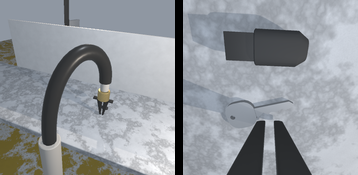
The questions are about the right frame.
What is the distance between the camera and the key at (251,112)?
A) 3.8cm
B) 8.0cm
B
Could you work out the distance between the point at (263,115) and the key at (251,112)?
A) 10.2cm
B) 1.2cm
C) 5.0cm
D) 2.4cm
B
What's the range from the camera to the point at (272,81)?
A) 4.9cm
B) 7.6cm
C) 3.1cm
B
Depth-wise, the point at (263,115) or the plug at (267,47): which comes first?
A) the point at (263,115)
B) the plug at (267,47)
B
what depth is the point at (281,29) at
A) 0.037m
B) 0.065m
B
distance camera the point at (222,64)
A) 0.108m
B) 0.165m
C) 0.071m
C
